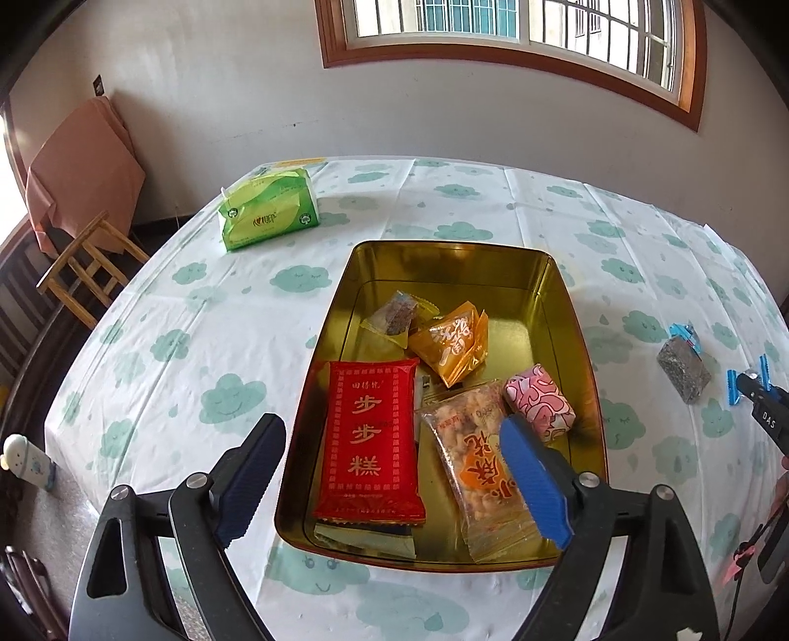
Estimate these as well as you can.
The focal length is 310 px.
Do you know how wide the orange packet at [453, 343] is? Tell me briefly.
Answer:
2.2 inches, roughly.
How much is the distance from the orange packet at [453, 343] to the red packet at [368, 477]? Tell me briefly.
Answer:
About 4.1 inches.
